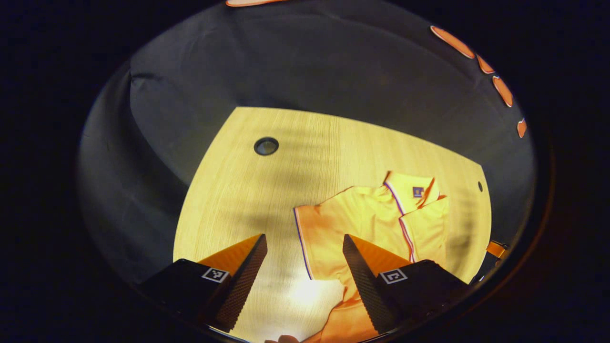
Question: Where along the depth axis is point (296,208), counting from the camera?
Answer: 27 cm

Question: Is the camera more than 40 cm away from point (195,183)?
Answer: no

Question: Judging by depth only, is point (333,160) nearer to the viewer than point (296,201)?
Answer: no

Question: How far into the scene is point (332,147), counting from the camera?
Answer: 35 cm

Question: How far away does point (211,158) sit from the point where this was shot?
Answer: 32 cm

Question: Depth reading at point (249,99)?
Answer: 35 cm

